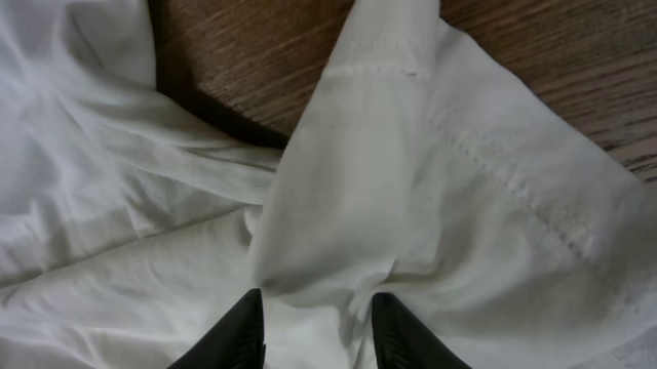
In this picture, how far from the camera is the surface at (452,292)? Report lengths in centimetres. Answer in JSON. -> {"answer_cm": 9.6}
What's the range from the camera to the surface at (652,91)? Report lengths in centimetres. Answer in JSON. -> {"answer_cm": 7.9}
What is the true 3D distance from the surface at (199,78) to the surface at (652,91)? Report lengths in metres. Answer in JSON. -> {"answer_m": 0.119}
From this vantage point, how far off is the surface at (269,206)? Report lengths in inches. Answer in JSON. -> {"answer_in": 3.4}
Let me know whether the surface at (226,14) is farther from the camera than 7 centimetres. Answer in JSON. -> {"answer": true}
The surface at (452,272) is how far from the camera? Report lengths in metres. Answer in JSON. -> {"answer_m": 0.094}
